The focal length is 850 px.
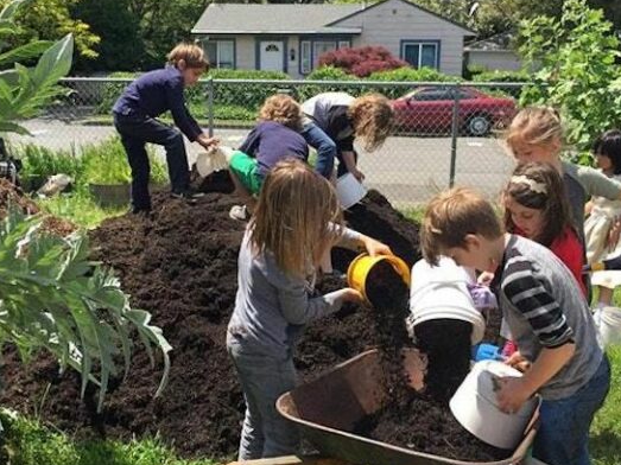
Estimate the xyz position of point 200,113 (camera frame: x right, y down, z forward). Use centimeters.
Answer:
(-206, -223, 1579)

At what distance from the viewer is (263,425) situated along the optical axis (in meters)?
3.23

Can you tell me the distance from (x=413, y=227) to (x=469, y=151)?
1144 cm

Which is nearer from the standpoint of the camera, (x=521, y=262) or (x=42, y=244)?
(x=42, y=244)

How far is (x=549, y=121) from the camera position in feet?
12.1

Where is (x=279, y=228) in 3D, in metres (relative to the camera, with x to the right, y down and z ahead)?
(-0.11, -0.01, 2.97)

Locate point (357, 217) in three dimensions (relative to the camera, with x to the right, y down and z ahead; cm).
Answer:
(33, -10, 588)

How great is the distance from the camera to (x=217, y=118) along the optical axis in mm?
16124

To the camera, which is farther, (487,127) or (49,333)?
(487,127)

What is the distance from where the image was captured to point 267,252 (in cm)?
302

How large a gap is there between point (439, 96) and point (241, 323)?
18171 mm

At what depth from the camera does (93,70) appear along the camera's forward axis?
95.2 feet

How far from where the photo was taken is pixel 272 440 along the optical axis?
316cm

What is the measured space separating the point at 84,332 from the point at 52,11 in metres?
19.7

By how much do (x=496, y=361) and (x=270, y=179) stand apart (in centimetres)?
108

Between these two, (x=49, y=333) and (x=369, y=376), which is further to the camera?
(x=369, y=376)

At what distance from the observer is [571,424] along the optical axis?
118 inches

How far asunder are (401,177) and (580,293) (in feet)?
32.0

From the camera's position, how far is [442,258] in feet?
10.0

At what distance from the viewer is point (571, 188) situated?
400 centimetres

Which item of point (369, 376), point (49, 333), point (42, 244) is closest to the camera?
point (42, 244)

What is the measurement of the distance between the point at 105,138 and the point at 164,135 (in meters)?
5.35

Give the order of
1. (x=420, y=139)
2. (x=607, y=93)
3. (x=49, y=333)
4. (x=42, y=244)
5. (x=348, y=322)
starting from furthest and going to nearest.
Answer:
(x=420, y=139)
(x=607, y=93)
(x=348, y=322)
(x=49, y=333)
(x=42, y=244)
